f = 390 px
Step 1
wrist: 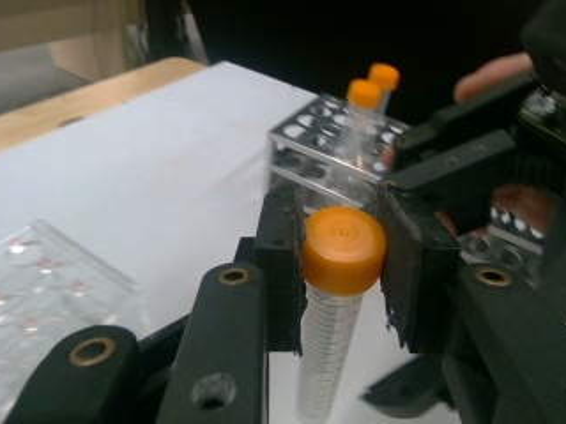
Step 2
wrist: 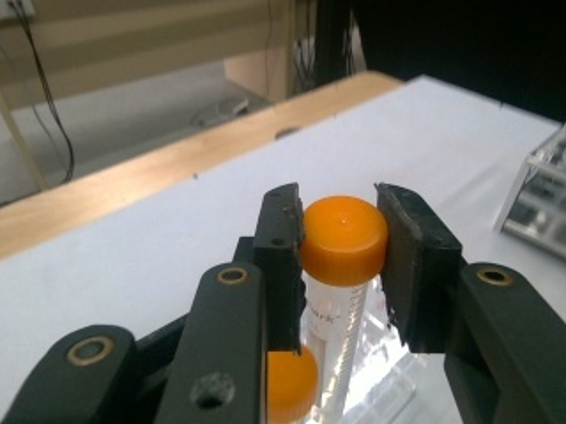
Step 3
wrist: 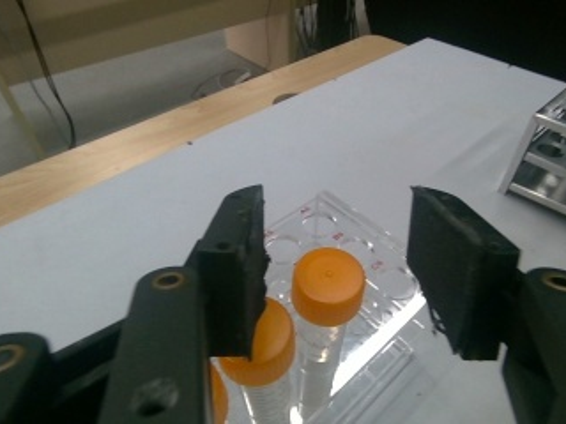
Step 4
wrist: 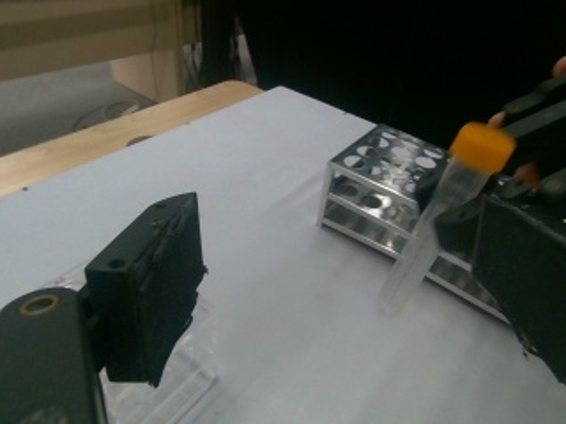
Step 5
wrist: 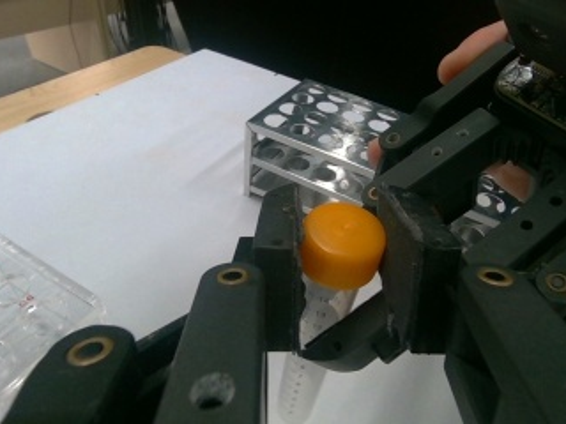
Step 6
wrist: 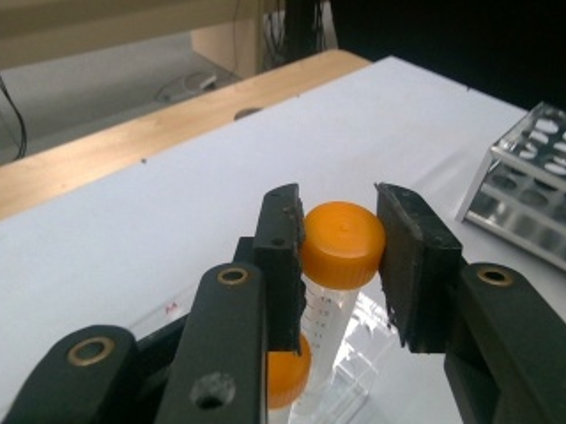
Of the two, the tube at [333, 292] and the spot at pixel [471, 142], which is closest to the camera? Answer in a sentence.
Between the tube at [333, 292] and the spot at pixel [471, 142], the lens is nearest to the tube at [333, 292].
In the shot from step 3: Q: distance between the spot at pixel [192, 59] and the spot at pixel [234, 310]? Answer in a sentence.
The direct distance between the spot at pixel [192, 59] and the spot at pixel [234, 310] works out to 238.6 centimeters.
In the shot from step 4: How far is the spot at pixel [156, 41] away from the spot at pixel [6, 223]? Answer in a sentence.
The Euclidean distance from the spot at pixel [156, 41] to the spot at pixel [6, 223] measures 153.5 centimeters.
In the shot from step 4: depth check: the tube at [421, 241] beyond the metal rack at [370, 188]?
no
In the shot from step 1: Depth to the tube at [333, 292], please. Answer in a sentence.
The scene depth at the tube at [333, 292] is 8.9 centimeters.
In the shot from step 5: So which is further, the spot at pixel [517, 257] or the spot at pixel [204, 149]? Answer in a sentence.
Of the spot at pixel [517, 257] and the spot at pixel [204, 149], the one farther from the camera is the spot at pixel [204, 149].
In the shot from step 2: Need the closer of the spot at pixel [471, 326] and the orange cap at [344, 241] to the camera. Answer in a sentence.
Of the spot at pixel [471, 326] and the orange cap at [344, 241], the one in front from the camera's view is the spot at pixel [471, 326].
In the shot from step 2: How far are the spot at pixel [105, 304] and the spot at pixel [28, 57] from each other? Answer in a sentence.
A string stretched from the spot at pixel [105, 304] to the spot at pixel [28, 57] would measure 127.4 centimeters.
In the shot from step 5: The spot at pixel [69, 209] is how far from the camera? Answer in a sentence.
The range from the camera to the spot at pixel [69, 209] is 30.8 centimeters.
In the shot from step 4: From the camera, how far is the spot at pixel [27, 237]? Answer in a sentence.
The image puts the spot at pixel [27, 237] at a depth of 32.3 centimeters.
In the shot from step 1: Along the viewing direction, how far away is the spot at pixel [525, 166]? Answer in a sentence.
From where the picture was taken, the spot at pixel [525, 166] is about 12.7 centimeters away.
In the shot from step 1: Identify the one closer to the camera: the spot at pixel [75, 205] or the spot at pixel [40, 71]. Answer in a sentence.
From the camera's viewpoint, the closer of the spot at pixel [75, 205] and the spot at pixel [40, 71] is the spot at pixel [75, 205].
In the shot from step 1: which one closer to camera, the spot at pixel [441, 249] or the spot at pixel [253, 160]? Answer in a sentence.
Checking the spot at pixel [441, 249] against the spot at pixel [253, 160], the one with less depth is the spot at pixel [441, 249].
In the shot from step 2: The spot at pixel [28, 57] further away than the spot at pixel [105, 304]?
yes
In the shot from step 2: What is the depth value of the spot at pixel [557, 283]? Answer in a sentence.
Relative to the camera, the spot at pixel [557, 283] sits at a depth of 27.6 centimeters.
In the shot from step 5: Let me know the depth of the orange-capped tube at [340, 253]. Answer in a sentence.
The depth of the orange-capped tube at [340, 253] is 9.1 centimeters.
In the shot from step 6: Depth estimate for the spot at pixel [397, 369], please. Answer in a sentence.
Along the camera's viewing axis, the spot at pixel [397, 369] is 22.1 centimeters out.
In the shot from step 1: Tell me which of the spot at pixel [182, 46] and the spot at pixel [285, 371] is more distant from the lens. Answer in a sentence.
Of the spot at pixel [182, 46] and the spot at pixel [285, 371], the camera is farther from the spot at pixel [182, 46].
